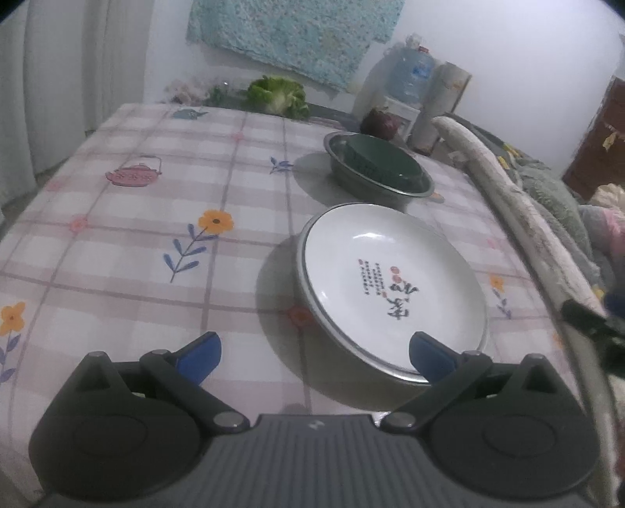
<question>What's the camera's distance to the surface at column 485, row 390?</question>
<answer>7.8 centimeters</answer>
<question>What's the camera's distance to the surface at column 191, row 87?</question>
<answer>157.5 centimeters</answer>
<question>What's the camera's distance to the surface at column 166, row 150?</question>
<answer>34.5 centimeters</answer>
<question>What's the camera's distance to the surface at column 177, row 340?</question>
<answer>18.8 centimeters</answer>
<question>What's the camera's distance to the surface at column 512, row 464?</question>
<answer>3.7 centimeters</answer>
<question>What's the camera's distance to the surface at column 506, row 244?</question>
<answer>45.4 centimeters</answer>
